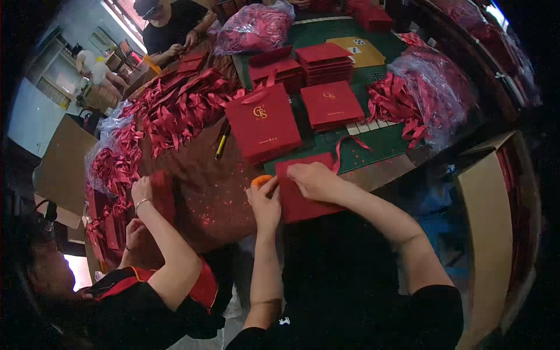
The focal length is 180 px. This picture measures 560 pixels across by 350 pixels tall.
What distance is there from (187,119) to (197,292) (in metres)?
0.552

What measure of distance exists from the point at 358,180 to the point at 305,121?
196mm

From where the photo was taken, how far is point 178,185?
507mm

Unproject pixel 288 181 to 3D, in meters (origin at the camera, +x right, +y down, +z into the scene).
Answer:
(0.018, 0.013, 0.387)

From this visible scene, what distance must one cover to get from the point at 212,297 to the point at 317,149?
1.807 ft

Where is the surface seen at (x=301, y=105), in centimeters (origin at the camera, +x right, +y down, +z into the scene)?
(5.7, -19.0, 45.5)

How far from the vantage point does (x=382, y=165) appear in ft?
1.263

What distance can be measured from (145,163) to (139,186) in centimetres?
26.0

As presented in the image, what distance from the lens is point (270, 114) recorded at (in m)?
0.391

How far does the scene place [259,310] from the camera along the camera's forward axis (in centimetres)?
29.9

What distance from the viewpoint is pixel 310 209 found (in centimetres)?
37.3

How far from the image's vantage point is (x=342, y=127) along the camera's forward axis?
43.2 cm

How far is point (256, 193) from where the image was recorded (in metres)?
0.383

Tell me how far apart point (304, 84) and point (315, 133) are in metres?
0.162

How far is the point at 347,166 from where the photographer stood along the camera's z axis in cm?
40.0

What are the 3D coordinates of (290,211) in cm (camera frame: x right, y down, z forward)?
(2.4, 7.7, 37.8)

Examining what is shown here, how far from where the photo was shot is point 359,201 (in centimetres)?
31.3
